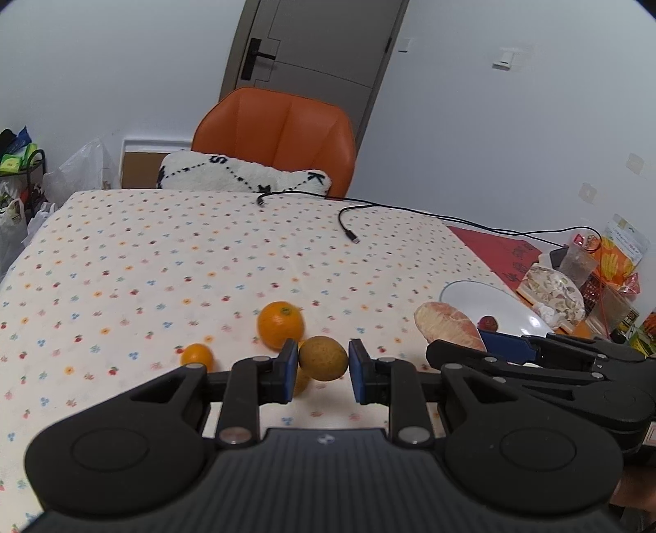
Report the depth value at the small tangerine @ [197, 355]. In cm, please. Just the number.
19.0

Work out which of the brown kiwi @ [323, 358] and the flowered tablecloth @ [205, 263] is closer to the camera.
brown kiwi

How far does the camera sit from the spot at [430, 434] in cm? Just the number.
6.0

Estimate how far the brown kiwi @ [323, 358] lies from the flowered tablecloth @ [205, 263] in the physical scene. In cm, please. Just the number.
20.9

